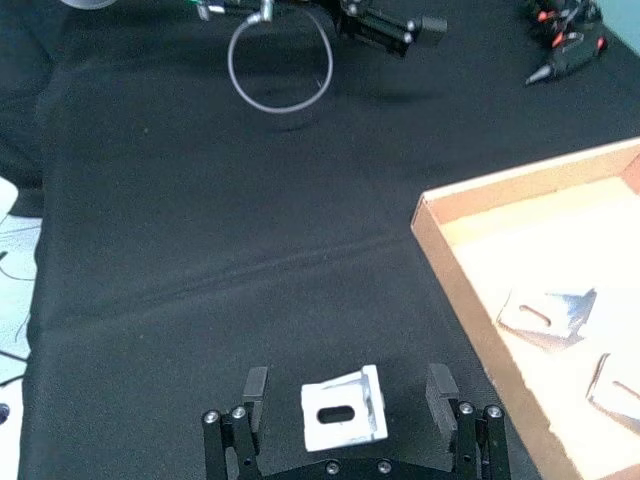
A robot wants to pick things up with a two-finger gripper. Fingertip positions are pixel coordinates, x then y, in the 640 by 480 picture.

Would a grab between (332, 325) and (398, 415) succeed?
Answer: No

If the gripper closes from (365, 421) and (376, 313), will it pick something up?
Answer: No

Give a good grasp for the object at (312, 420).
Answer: [[341, 475], [359, 354]]

